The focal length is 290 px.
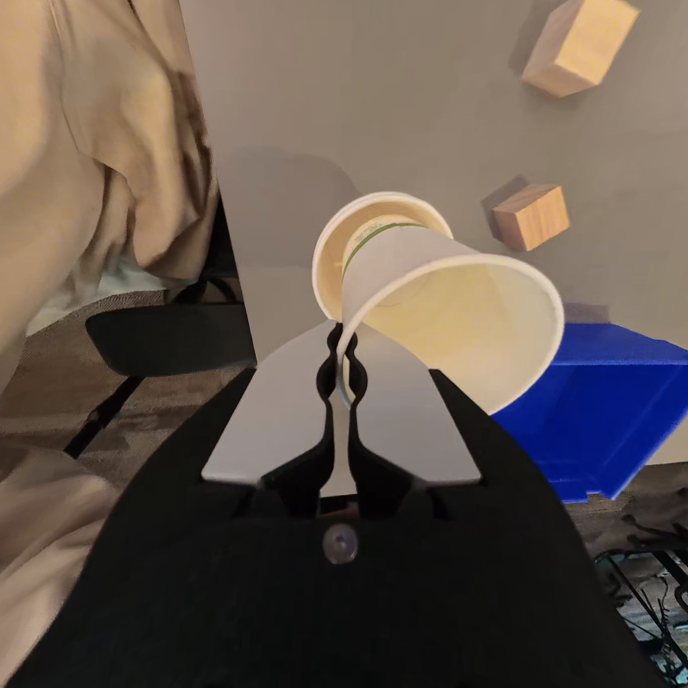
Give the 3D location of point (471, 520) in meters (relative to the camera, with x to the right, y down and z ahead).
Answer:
(0.025, 0.034, 0.056)

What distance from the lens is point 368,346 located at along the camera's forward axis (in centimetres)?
10.6

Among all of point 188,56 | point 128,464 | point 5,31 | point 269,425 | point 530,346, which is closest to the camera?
point 269,425

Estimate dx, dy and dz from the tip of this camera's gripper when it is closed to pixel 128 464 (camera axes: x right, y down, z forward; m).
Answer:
(-1.076, 0.613, 1.296)

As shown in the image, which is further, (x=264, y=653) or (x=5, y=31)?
(x=5, y=31)

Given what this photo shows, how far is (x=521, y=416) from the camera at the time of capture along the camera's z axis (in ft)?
1.39

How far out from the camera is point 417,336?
169 mm

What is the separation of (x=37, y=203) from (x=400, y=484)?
0.36m

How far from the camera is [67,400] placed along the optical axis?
4.071ft

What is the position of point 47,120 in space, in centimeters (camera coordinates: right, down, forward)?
(-23.2, -17.5, 22.6)

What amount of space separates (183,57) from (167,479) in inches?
14.77

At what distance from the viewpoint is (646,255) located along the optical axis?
1.024 ft

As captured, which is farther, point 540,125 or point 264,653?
point 540,125

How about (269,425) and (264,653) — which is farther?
(269,425)

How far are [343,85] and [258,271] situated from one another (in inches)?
6.50

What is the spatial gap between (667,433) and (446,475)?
1.341 feet

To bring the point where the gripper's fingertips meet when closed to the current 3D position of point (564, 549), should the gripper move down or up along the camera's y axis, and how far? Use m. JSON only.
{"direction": "down", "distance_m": 0.047}

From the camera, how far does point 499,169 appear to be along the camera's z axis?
25.9 cm

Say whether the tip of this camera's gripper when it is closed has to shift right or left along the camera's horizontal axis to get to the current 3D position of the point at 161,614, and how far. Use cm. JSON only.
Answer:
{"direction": "left", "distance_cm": 2.6}

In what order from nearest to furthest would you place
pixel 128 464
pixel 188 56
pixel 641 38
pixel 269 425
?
pixel 269 425, pixel 641 38, pixel 188 56, pixel 128 464

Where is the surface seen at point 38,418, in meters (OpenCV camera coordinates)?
(-1.350, 0.329, 1.275)

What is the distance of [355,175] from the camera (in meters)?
0.25

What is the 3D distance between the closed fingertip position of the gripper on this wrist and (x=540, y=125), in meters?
0.26

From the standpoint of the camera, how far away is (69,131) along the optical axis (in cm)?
25.0

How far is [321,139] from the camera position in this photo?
0.775ft

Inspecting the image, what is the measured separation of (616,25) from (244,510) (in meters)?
0.34

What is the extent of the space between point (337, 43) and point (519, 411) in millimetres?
457
